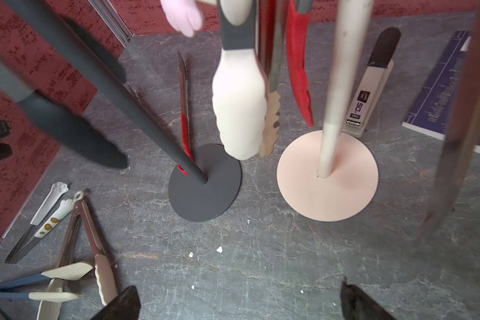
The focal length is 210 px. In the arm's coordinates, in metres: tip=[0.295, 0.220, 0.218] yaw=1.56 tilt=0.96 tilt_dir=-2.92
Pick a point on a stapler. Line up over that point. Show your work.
Stapler: at (369, 92)
Spot straight below the gripper: (288, 295)
Error right in the image ≈ 0.142 m
Error up in the image ≈ 0.244 m
Image right, in the arm's axes = (cos(yaw), sin(yaw)) = (cos(1.56), sin(1.56)) = (0.011, 1.000)
Image up, in the arm's axes = (-sin(yaw), cos(yaw)) = (-1.000, 0.011)
Move = error right × image right + error up × image up = 0.142 × (0.011, 1.000) + 0.244 × (-1.000, 0.011) = (-0.242, 0.145) m
Target = tip + move = (0.295, 0.220) + (-0.242, 0.145) = (0.053, 0.365) m
Length of the move = √((-0.242)² + 0.145²) = 0.282 m
Already lined up (within 0.02 m)? 0.282 ≥ 0.02, so no
